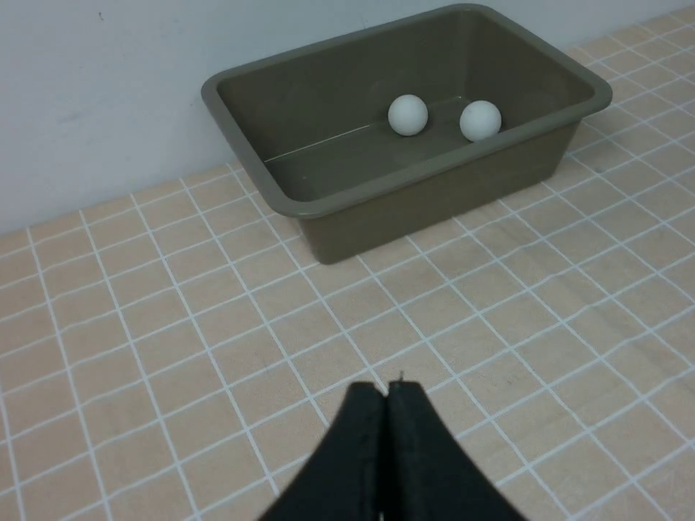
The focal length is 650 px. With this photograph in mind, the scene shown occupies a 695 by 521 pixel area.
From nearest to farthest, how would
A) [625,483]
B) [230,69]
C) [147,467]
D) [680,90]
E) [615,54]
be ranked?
[625,483] < [147,467] < [230,69] < [680,90] < [615,54]

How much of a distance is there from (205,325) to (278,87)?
0.775 feet

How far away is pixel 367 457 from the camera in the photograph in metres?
0.088

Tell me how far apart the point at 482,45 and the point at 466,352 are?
13.27 inches

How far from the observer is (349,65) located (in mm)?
626

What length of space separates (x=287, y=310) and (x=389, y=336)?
0.281 ft

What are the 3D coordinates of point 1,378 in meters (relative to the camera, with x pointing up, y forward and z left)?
(-0.087, 0.495, 0.256)

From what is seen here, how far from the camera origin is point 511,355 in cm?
46.9

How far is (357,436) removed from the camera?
0.306ft

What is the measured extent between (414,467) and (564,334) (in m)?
0.422

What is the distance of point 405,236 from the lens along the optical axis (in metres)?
0.567

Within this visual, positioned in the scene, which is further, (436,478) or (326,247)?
(326,247)

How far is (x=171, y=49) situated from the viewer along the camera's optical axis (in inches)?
22.78

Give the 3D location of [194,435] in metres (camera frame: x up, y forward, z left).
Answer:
(-0.119, 0.445, 0.103)

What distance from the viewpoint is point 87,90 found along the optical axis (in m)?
0.570

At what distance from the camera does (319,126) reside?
25.77 inches

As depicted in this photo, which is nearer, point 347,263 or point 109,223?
point 347,263

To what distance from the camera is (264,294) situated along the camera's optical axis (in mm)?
533

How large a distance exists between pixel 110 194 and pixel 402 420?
60.2 cm

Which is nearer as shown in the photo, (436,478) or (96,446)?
(436,478)

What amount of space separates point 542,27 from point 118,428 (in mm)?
608

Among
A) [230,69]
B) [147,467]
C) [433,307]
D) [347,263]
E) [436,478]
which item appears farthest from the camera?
[230,69]

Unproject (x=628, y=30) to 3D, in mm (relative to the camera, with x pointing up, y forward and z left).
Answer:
(289, 816, -353)
